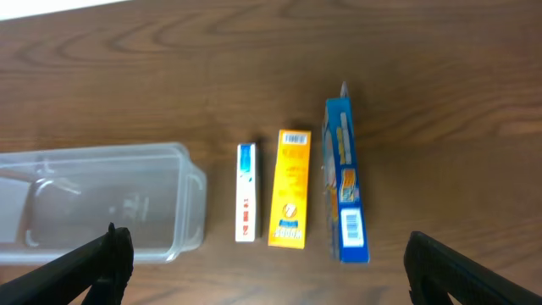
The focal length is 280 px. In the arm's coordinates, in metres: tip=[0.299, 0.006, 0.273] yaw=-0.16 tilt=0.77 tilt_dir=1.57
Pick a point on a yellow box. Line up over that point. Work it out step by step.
Yellow box: pixel (289, 204)
Spot straight below the gripper: (299, 247)
Gap right in the image ≈ -0.011 m
Gap up in the image ≈ 0.047 m
Image right, in the arm's axes = (cos(yaw), sin(yaw)) = (cos(-0.16), sin(-0.16)) = (0.987, -0.159)
Image up, in the arm's axes = (-sin(yaw), cos(yaw)) = (0.159, 0.987)
Move = gap right * image right + gap up * image up = -0.011 * (0.987, -0.159) + 0.047 * (0.159, 0.987) = (-0.003, 0.048) m
Goal = tip + move = (0.299, 0.006) + (-0.003, 0.048) = (0.296, 0.054) m
Distance to move = sqrt((-0.003)^2 + 0.048^2) = 0.048 m
Lined up before the move (within 0.02 m)? 0.048 >= 0.02, so no
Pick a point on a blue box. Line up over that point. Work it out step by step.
Blue box: pixel (341, 176)
Spot straight below the gripper: (299, 247)
Gap right in the image ≈ 0.046 m
Gap up in the image ≈ 0.067 m
Image right, in the arm's axes = (cos(yaw), sin(yaw)) = (cos(-0.16), sin(-0.16)) = (0.987, -0.159)
Image up, in the arm's axes = (-sin(yaw), cos(yaw)) = (0.159, 0.987)
Move = gap right * image right + gap up * image up = 0.046 * (0.987, -0.159) + 0.067 * (0.159, 0.987) = (0.056, 0.059) m
Goal = tip + move = (0.299, 0.006) + (0.056, 0.059) = (0.355, 0.065) m
Distance to move = sqrt(0.056^2 + 0.059^2) = 0.081 m
Lined up before the move (within 0.02 m)? 0.081 >= 0.02, so no
